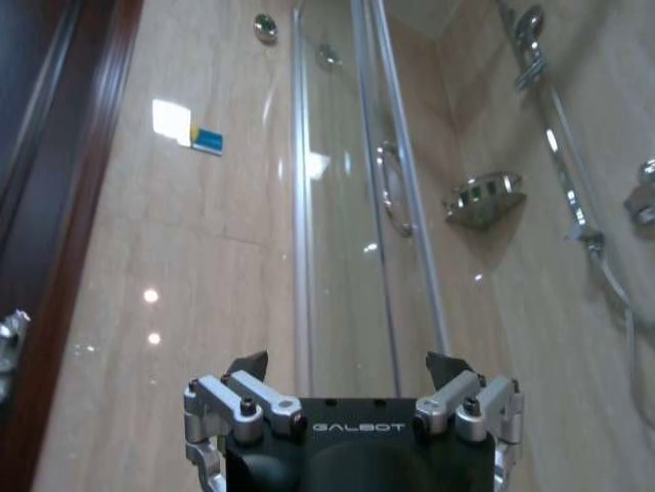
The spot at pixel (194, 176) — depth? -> around 37.3in
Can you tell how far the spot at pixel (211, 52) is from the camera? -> around 44.8in
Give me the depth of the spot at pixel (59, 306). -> around 27.0in
